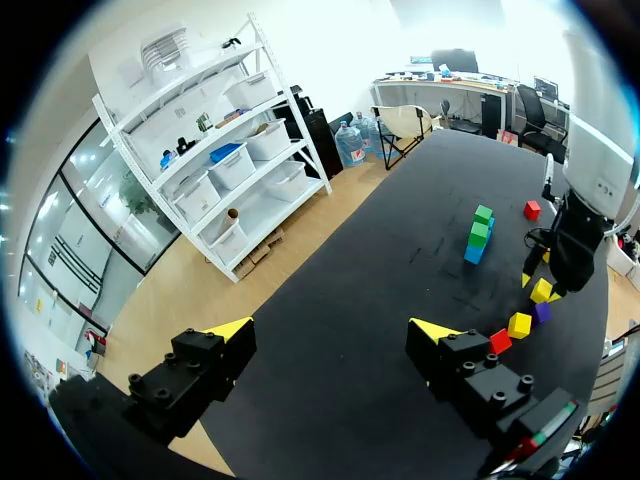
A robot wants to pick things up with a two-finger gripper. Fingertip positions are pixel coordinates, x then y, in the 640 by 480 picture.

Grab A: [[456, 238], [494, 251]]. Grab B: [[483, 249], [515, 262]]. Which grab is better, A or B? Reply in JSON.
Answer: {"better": "A", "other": "finger_hits_object"}

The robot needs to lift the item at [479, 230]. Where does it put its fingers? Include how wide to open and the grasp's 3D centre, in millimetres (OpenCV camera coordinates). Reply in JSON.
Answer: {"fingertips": [[463, 239], [489, 249]], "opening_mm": 54, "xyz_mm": [257, -1, 304]}

